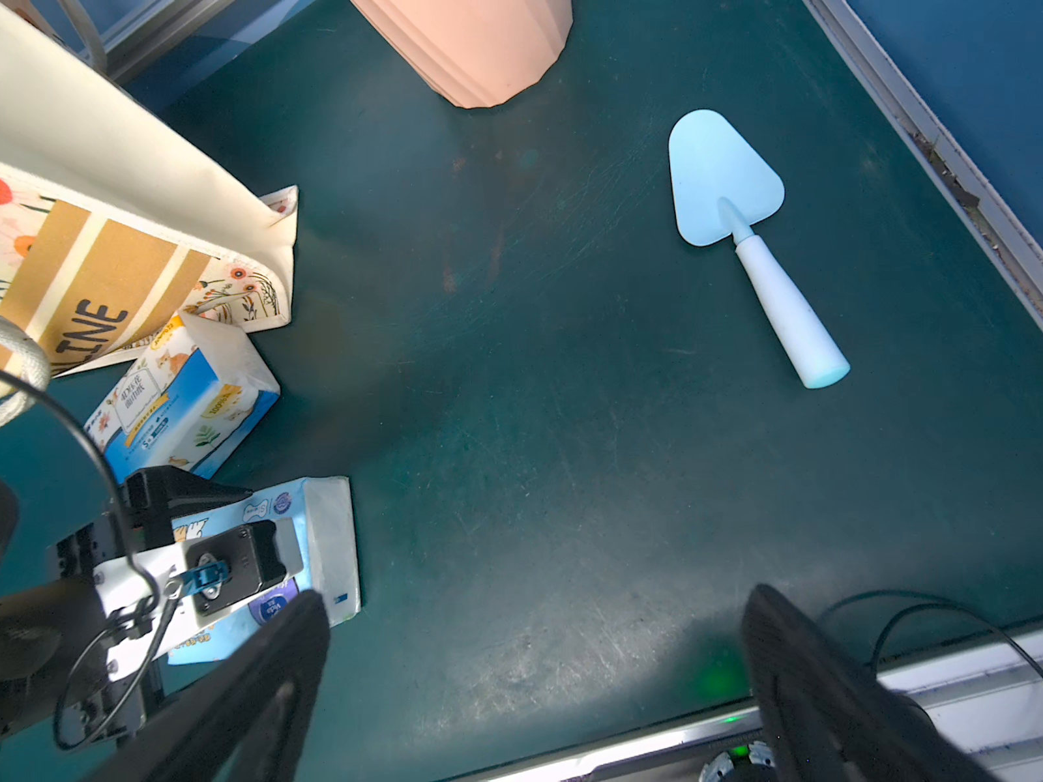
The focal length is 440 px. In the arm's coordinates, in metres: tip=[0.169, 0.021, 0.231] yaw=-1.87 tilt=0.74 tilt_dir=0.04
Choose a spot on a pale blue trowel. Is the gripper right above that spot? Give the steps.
Pale blue trowel: pixel (727, 188)
Going straight down, the gripper lands at: (621, 522)
Gap right in the picture: about 0.086 m
Gap up in the picture: about 0.221 m
Picture right, in the arm's axes = (cos(yaw), sin(yaw)) = (cos(-1.87), sin(-1.87)) = (-0.295, -0.956)
Picture up, in the arm's axes = (-sin(yaw), cos(yaw)) = (0.956, -0.295)
Move = gap right * picture right + gap up * picture up = 0.086 * (-0.295, -0.956) + 0.221 * (0.956, -0.295) = (0.186, -0.147) m
Goal = tip + move = (0.169, 0.021) + (0.186, -0.147) = (0.355, -0.126) m
Length of the move = sqrt(0.186^2 + (-0.147)^2) = 0.237 m
Lined up (within 0.02 m)? 0.237 >= 0.02, so no
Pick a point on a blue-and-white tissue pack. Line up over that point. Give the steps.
Blue-and-white tissue pack: pixel (196, 392)
Going straight down, the gripper lands at: (621, 522)
Gap right in the picture: about -0.326 m
Gap up in the picture: about 0.088 m
Picture right, in the arm's axes = (cos(yaw), sin(yaw)) = (cos(-1.87), sin(-1.87)) = (-0.295, -0.956)
Picture up, in the arm's axes = (-sin(yaw), cos(yaw)) = (0.956, -0.295)
Move = gap right * picture right + gap up * picture up = -0.326 * (-0.295, -0.956) + 0.088 * (0.956, -0.295) = (0.180, 0.286) m
Goal = tip + move = (0.169, 0.021) + (0.180, 0.286) = (0.349, 0.307) m
Length of the move = sqrt(0.180^2 + 0.286^2) = 0.338 m
Lined up already (within 0.02 m)? 0.338 >= 0.02, so no
